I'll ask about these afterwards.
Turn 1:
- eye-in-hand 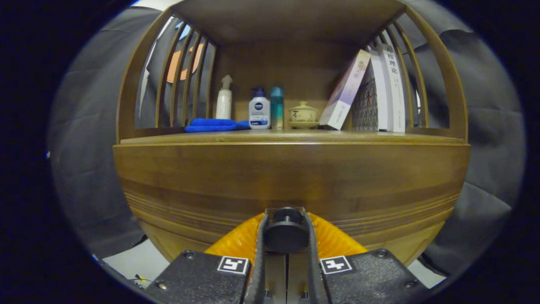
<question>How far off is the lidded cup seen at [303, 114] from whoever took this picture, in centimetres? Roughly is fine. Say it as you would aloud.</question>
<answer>Thirty-nine centimetres.</answer>
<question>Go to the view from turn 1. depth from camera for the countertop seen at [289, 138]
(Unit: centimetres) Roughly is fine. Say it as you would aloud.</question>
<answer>Fourteen centimetres.</answer>
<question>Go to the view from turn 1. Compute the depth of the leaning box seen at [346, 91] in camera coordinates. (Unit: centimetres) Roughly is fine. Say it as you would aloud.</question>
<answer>Twenty-nine centimetres.</answer>
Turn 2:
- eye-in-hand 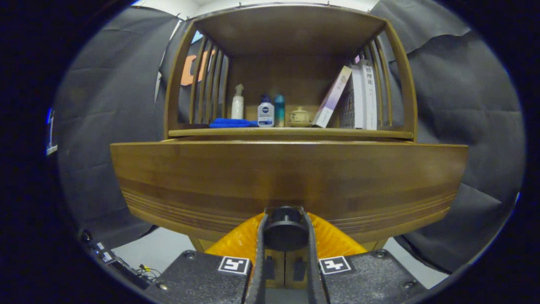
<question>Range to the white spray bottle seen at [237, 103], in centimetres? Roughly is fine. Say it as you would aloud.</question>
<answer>Fifty-eight centimetres.</answer>
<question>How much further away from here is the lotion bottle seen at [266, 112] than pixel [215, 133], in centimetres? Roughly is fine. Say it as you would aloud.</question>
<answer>Twenty-eight centimetres.</answer>
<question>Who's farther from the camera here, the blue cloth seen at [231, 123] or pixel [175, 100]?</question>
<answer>The blue cloth seen at [231, 123].</answer>
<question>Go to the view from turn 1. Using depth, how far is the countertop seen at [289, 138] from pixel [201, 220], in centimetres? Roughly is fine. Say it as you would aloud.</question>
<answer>Fourteen centimetres.</answer>
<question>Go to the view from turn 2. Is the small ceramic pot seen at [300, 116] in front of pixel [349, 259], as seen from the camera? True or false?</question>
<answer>False.</answer>
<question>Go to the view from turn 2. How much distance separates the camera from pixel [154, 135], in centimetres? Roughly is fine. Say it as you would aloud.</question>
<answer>Ninety-eight centimetres.</answer>
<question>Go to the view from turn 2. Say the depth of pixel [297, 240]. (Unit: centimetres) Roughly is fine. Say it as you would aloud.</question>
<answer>Ten centimetres.</answer>
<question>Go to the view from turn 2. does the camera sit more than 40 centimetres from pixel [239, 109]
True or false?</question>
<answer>True.</answer>
